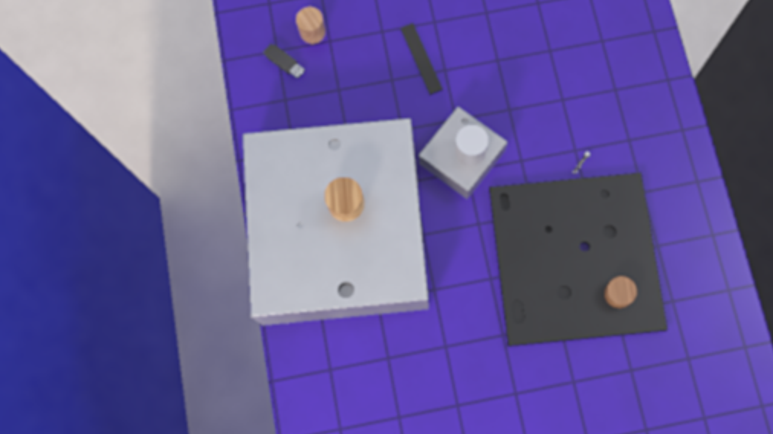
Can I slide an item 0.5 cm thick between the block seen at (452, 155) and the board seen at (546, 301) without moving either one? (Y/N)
Y.

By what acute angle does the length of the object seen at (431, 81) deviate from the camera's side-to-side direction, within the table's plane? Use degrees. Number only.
68

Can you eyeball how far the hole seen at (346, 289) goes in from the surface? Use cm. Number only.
1.7

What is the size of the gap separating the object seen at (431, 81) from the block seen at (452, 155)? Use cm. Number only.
3.5

